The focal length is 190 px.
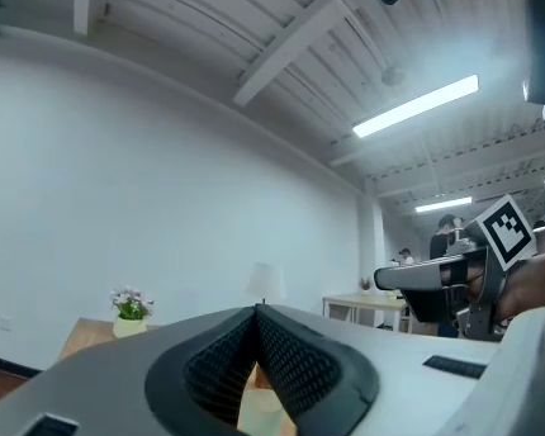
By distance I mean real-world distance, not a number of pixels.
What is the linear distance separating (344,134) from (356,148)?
0.739 ft

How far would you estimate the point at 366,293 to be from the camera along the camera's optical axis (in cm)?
209.4

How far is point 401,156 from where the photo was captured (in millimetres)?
2336

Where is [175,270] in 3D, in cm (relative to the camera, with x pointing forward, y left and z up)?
(113.0, 62.1, -34.9)

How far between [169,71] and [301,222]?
174.7 cm

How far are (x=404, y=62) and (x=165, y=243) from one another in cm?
225.5

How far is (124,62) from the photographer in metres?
0.88

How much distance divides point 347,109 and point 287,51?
0.96 meters

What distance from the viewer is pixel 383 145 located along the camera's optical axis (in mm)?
1864

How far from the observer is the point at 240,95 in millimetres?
1339

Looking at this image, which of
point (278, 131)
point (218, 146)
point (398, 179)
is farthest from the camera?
point (398, 179)

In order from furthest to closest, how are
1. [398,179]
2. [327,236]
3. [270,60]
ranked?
[398,179] → [327,236] → [270,60]

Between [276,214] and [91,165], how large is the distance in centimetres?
145.8

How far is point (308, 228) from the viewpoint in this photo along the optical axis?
1.96 metres

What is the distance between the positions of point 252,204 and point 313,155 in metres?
0.99

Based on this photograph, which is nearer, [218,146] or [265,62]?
[265,62]

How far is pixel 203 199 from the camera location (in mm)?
1298

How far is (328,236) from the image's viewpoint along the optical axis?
7.141 ft

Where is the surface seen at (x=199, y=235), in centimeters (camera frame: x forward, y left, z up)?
(125.6, 50.0, -12.2)

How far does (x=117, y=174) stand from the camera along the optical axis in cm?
96.5

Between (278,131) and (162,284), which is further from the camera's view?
(278,131)

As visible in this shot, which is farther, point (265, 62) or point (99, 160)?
point (265, 62)

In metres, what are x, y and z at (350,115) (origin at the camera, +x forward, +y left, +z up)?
(1.761, -0.824, 1.045)
